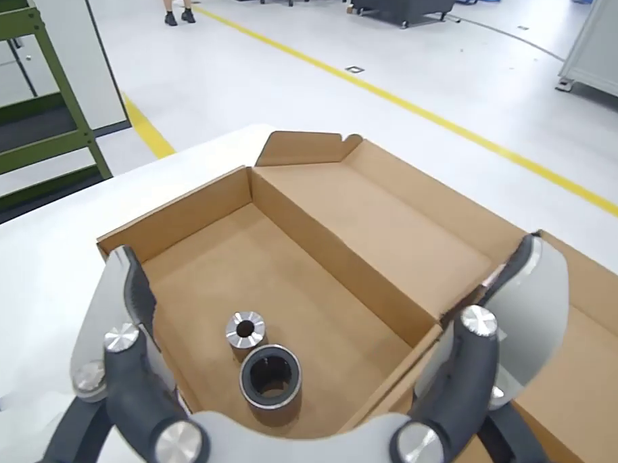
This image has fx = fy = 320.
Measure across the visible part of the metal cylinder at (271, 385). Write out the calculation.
True span ≈ 4.9 cm
Opposite edges: (240, 385), (301, 385)
Apparent span = 301 − 240 = 61 px
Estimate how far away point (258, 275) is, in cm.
40.4
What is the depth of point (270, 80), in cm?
217.4
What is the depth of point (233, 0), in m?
3.693
